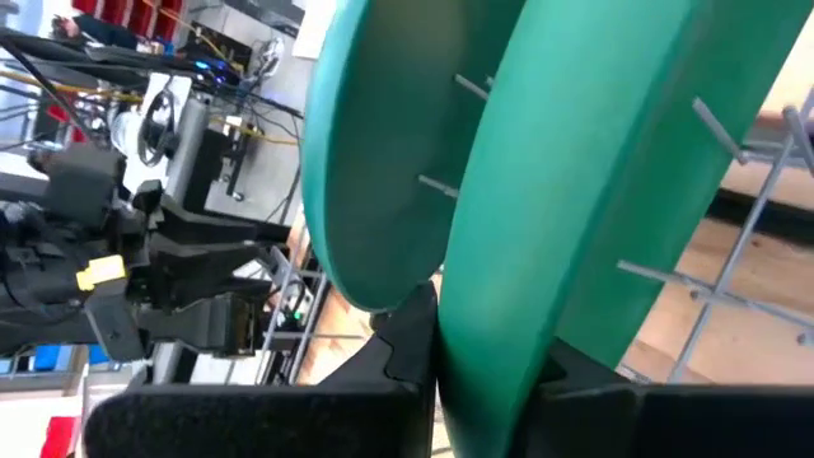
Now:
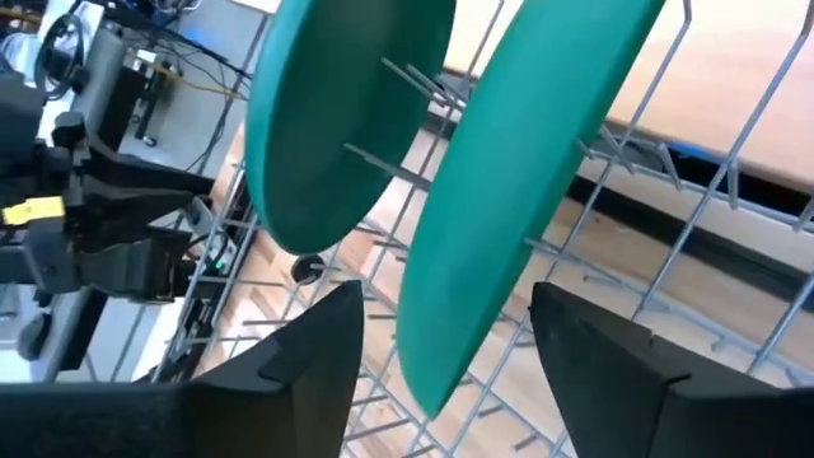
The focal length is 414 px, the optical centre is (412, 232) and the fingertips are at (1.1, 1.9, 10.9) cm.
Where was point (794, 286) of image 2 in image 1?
out of view
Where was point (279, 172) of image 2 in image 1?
[343, 215]
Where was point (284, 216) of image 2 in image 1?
[351, 266]
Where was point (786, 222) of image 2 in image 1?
out of view
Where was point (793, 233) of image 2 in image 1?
out of view
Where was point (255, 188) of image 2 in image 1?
[315, 235]
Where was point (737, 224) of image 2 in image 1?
out of view
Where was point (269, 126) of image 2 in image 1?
[326, 162]
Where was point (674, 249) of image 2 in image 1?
out of view
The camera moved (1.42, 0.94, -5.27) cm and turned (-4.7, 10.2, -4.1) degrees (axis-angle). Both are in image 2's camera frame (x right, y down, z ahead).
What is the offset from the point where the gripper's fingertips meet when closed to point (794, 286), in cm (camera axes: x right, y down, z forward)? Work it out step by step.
Same point in image 1: out of view, so can't triangulate
Estimated depth ≈ 25.0 cm
Right of the camera ≈ 23.4 cm
Down from the camera ≈ 3.4 cm
From the fingertips = (right, down, depth) − fingertips = (23.4, 3.4, 25.0) − (1.1, 1.9, 10.9) = (22.3, 1.5, 14.1) cm
Is that point where the fingertips would close? no
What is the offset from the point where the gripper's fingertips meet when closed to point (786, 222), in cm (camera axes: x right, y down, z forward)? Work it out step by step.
Same point in image 1: out of view, so can't triangulate
Estimated depth ≈ 25.3 cm
Right of the camera ≈ 23.2 cm
Down from the camera ≈ -0.6 cm
From the fingertips = (right, down, depth) − fingertips = (23.2, -0.6, 25.3) − (1.1, 1.9, 10.9) = (22.1, -2.5, 14.4) cm
Is that point where the fingertips would close? no
